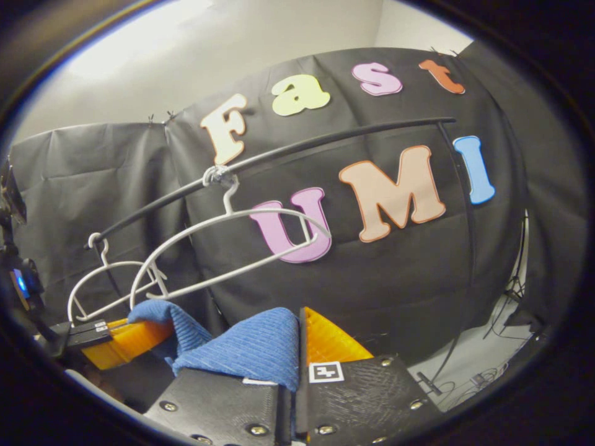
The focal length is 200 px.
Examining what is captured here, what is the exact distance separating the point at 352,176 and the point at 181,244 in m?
0.75

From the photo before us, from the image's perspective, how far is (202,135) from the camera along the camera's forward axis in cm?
75.1

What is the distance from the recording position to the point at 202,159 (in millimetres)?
771

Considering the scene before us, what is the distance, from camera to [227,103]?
0.70 meters

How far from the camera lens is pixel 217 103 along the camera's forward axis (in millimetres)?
713

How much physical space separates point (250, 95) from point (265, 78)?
119mm

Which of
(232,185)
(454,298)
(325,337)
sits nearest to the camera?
(325,337)

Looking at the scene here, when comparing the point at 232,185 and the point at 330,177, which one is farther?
the point at 330,177

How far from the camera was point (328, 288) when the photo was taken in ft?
2.42

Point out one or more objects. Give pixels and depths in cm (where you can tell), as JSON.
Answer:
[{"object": "slanting rail", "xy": [290, 150], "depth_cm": 28.9}, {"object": "pale floor", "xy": [477, 365]}, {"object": "blue cloth", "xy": [242, 347]}]

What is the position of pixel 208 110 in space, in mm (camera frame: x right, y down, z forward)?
(-417, -610, 728)

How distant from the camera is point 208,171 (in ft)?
0.88

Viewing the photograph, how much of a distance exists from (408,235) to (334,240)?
0.28 metres

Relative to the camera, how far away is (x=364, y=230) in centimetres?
67.8

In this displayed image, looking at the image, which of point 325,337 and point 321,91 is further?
point 321,91

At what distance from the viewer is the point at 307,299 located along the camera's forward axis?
2.495ft

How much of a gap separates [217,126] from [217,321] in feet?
3.34

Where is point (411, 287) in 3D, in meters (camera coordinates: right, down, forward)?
(0.453, 0.285, 0.649)
